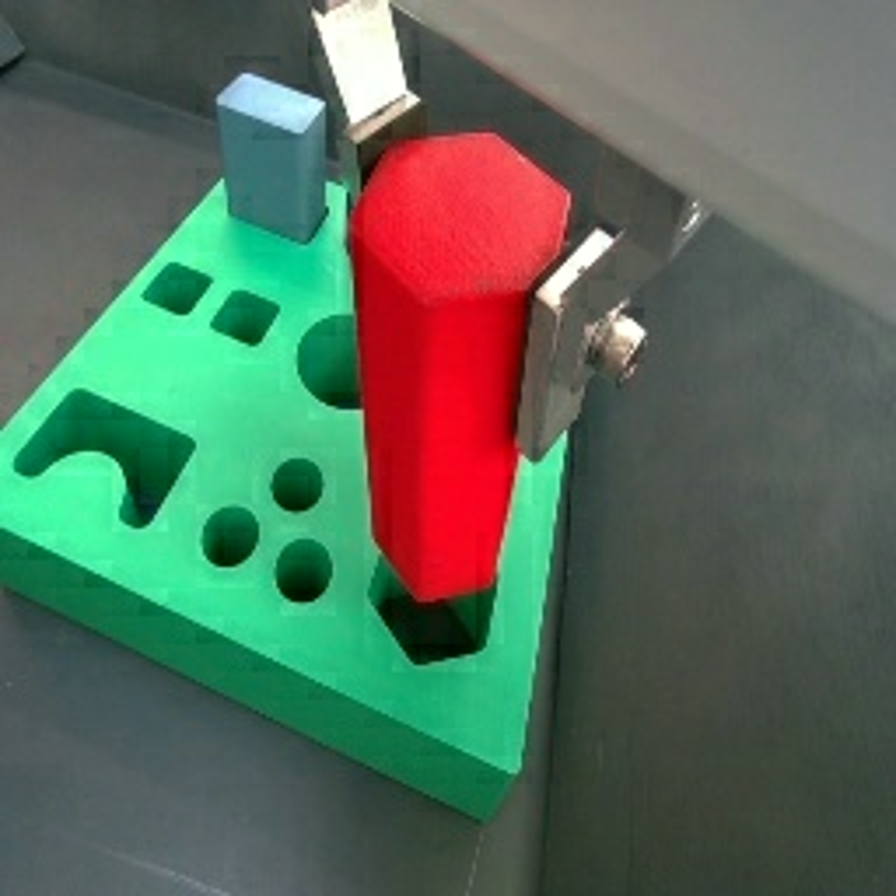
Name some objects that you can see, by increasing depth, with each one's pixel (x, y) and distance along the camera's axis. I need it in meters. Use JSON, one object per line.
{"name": "green shape sorting board", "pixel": [187, 488], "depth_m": 0.224}
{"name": "blue rectangular block", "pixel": [271, 134], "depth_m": 0.282}

